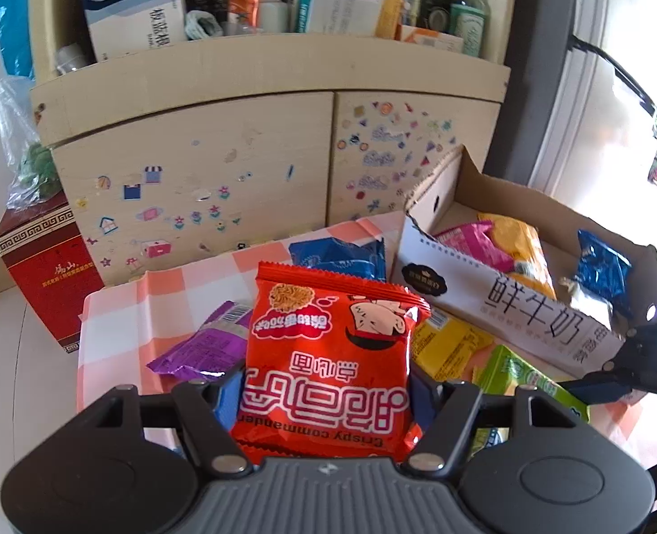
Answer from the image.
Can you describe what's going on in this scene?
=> A black gripper is positioned at a bright red snack packet with a cartoon face on it, above a checked cloth. Other colourful packets lie around it, and some more are inside an open cardboard box on the right. Behind them is a cream cabinet decorated with small stickers, with assorted items on top.
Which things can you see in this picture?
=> I can see a black gripper, several colourful snack packets, an open cardboard box, a checked cloth, a cream cabinet with stickers, a red box and part of a silver appliance.
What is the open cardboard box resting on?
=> The open cardboard box is resting on a surface covered with a checked cloth.
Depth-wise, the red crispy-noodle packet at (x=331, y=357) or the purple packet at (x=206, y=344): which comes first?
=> red crispy-noodle packet
